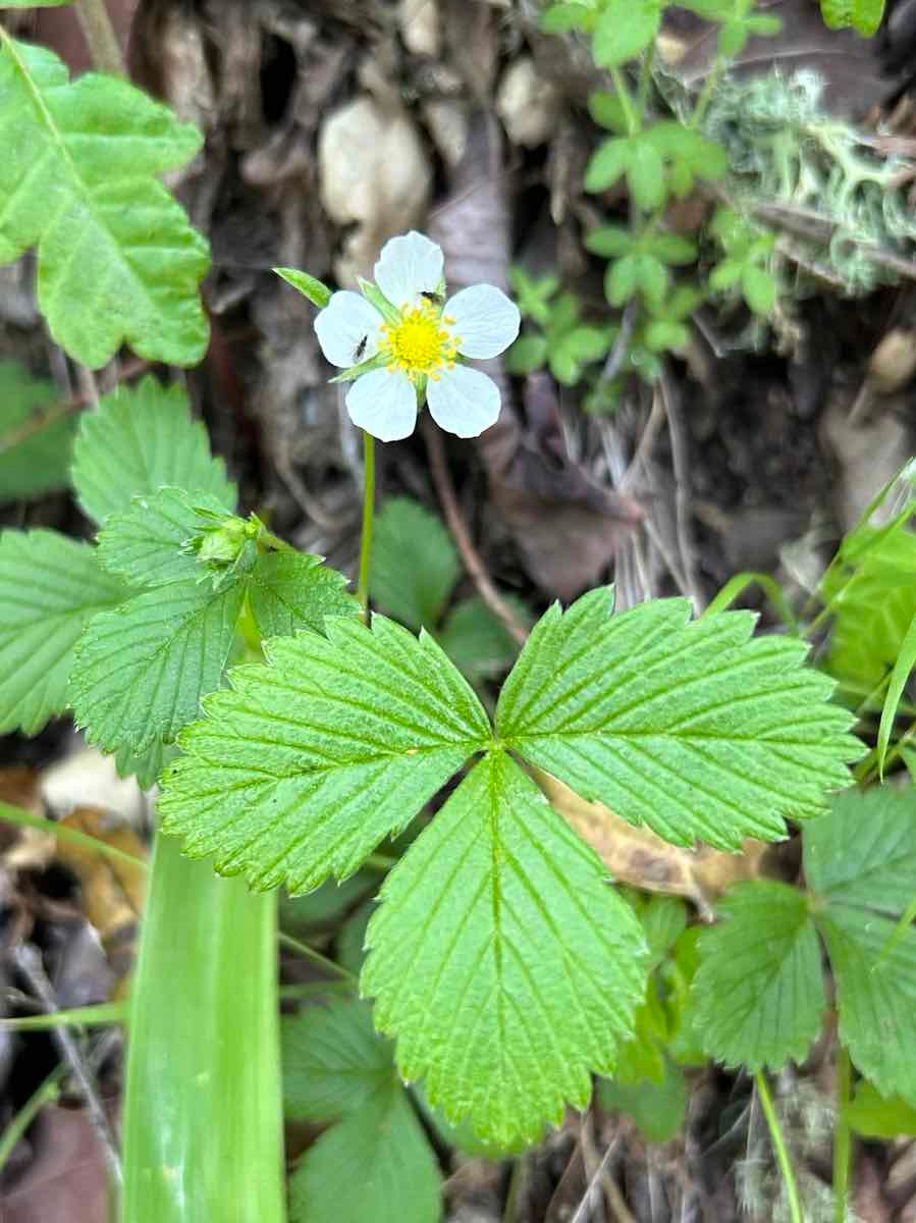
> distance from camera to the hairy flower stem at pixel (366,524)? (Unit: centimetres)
14.2 cm
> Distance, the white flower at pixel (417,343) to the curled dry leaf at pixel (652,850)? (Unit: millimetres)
58 mm
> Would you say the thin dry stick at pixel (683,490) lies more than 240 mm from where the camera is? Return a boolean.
False
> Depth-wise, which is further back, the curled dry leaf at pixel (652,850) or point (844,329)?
Point (844,329)
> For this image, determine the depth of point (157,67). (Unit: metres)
0.184 m
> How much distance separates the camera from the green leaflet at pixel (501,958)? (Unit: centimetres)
12.7 cm
